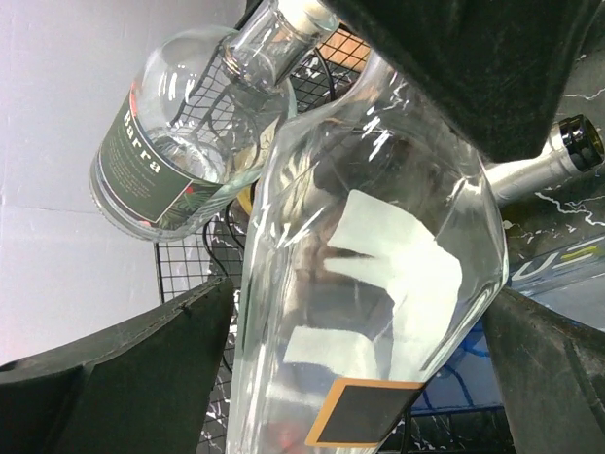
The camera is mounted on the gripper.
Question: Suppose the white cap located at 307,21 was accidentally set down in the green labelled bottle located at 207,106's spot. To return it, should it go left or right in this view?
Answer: Right

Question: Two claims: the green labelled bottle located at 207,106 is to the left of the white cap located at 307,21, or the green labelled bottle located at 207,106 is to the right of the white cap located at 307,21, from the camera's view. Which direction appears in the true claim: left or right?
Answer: Left

